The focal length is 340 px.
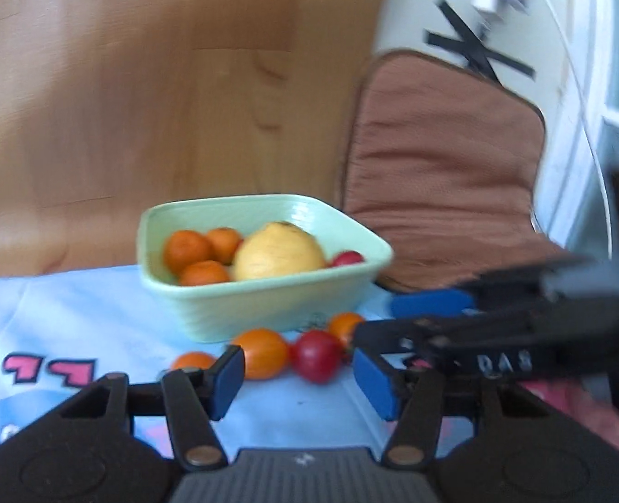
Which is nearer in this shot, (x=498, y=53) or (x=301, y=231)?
(x=301, y=231)

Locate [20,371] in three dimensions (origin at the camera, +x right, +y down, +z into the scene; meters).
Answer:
(-0.187, 0.074, 0.151)

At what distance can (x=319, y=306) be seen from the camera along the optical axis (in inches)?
8.62

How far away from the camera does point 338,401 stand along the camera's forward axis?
176mm

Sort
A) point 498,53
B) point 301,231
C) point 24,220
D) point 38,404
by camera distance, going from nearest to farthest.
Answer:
point 38,404 < point 301,231 < point 24,220 < point 498,53

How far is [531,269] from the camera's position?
167mm

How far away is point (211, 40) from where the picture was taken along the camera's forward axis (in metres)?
0.253

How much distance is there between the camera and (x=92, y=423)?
0.059m

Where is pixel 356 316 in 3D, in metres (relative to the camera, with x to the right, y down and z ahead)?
(0.029, 0.041, 0.211)

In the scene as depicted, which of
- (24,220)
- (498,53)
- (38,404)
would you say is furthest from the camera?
(498,53)

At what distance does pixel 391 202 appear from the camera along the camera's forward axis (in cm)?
39.3

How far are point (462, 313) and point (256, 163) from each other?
9.83 inches

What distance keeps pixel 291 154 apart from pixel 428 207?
0.185 meters

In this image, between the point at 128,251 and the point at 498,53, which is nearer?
the point at 128,251

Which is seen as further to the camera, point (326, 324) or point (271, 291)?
point (326, 324)

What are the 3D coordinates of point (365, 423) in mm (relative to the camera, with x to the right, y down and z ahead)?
(30, 91, 163)

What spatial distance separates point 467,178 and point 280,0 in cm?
32.0

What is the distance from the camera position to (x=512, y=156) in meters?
0.432

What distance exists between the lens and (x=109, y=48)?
222mm

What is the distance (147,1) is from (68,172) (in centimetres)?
17.7

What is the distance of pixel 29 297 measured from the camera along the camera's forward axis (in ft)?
0.717

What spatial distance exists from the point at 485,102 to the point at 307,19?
0.252m

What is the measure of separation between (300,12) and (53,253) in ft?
1.097
